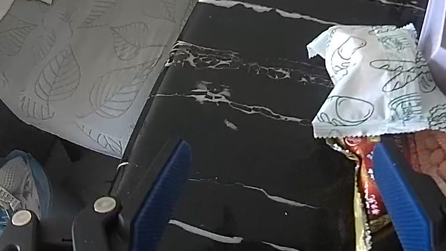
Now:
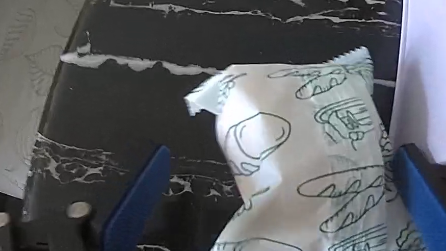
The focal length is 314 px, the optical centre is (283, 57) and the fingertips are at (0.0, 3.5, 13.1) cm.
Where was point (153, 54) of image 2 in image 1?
[269, 4]
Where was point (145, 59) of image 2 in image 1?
[264, 6]
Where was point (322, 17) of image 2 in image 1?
out of view
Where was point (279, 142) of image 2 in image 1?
[360, 46]
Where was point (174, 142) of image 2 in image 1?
[281, 51]
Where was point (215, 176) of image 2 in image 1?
[306, 71]
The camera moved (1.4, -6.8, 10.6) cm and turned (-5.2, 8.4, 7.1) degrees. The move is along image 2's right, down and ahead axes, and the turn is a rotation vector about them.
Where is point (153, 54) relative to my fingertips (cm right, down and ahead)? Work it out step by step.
In image 1: (269, 4)
Lens distortion: small
With the camera's turn undone = (269, 4) rotated by (5.2, -8.4, -7.1) degrees = (213, -22)
Parallax in y = -22 - 54 = -76 px
Pixels from centre = -22 - 57 = -79 px
Depth = (focal length * move down - pixels from centre * move ahead) / parallax = (314 * (-6.8) - (-79) * 10.6) / (-76) = (-2135.2 - (-837.4)) / (-76) = -1297.8 / (-76) = 17.1 cm
Right of the camera ≈ -7.6 cm
Down from the camera ≈ -0.2 cm
Offset = (right, down, depth) - fingertips = (-7.6, -0.2, 17.1) - (0.0, 3.5, 13.1) = (-7.6, -3.7, 4.0) cm
Would the fingertips close on that exact spot? no
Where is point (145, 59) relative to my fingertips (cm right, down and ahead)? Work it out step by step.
In image 1: (264, 6)
Lens distortion: significant, but it mostly cancels in the depth
With the camera's turn undone = (264, 6) rotated by (5.2, -8.4, -7.1) degrees = (208, -19)
Parallax in y = -19 - 59 = -78 px
Pixels from centre = -19 - 57 = -76 px
Depth = (focal length * move down - pixels from centre * move ahead) / parallax = (314 * (-6.8) - (-76) * 10.6) / (-78) = (-2135.2 - (-805.6)) / (-78) = -1329.6 / (-78) = 17.0 cm
Right of the camera ≈ -8.1 cm
Down from the camera ≈ 0.1 cm
Offset = (right, down, depth) - fingertips = (-8.1, 0.1, 17.0) - (0.0, 3.5, 13.1) = (-8.1, -3.4, 3.9) cm
Would the fingertips close on that exact spot? no
